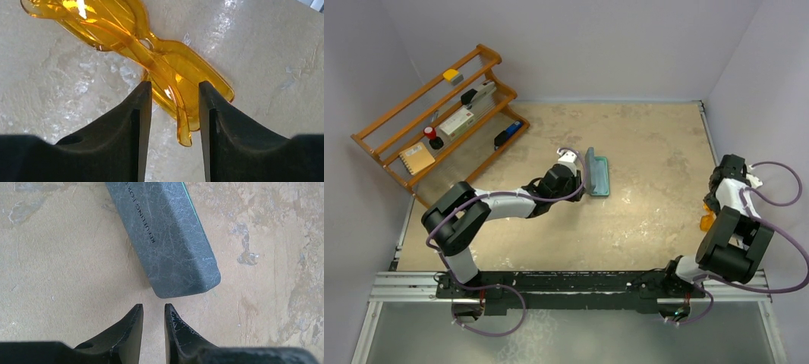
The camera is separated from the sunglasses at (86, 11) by 16.6 centimeters.
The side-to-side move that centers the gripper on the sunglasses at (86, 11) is 5.2 centimeters to the left.
